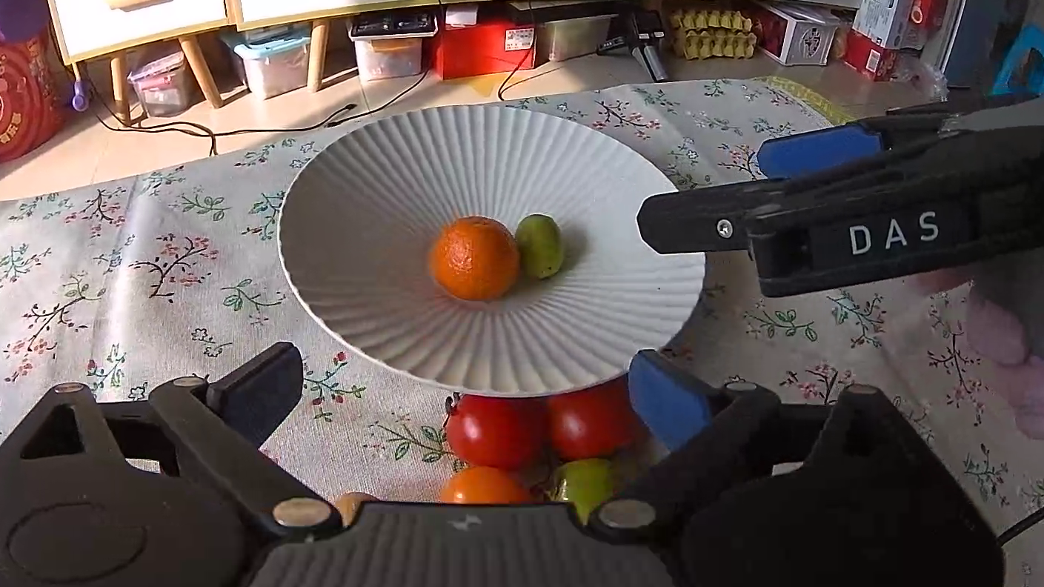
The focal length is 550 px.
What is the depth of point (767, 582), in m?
0.043
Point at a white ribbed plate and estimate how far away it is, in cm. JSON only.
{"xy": [364, 211], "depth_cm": 28.6}
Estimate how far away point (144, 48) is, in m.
0.944
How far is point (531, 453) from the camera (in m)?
0.194
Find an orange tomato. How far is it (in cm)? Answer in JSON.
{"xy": [476, 485], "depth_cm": 17.7}
